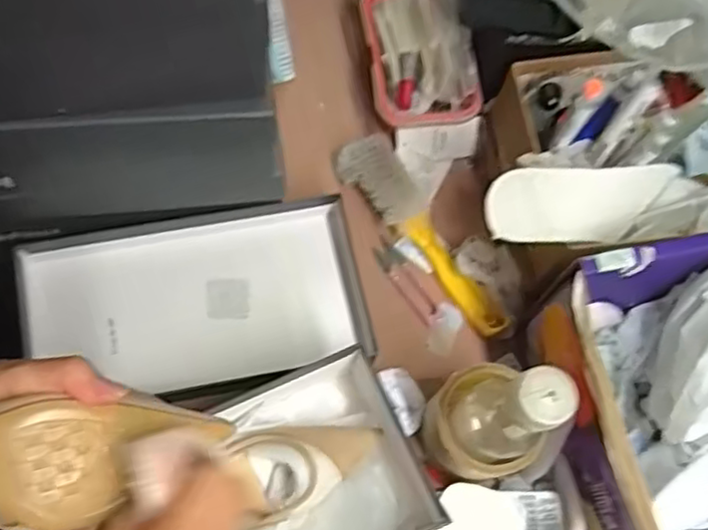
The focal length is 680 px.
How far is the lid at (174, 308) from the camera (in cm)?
63.6
